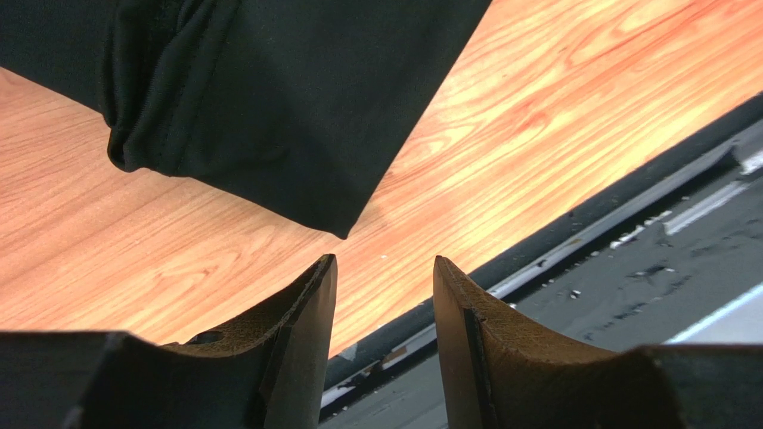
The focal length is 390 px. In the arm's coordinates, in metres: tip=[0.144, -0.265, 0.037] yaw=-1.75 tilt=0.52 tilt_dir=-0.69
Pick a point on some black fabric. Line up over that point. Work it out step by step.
Black fabric: pixel (260, 96)
Going straight down, the gripper lands at: (366, 231)
Gap right in the picture: about -0.039 m
Gap up in the picture: about 0.061 m
Picture right, in the arm's axes = (cos(yaw), sin(yaw)) = (cos(-1.75), sin(-1.75)) = (-0.178, -0.984)
Picture up, in the arm's axes = (-sin(yaw), cos(yaw)) = (0.984, -0.178)
Move = gap right * picture right + gap up * picture up = -0.039 * (-0.178, -0.984) + 0.061 * (0.984, -0.178) = (0.067, 0.028) m
Target = tip + move = (0.144, -0.265) + (0.067, 0.028) = (0.211, -0.237) m
Distance to move = sqrt(0.067^2 + 0.028^2) = 0.073 m
Lined up before moving (within 0.02 m)? 0.073 >= 0.02, so no
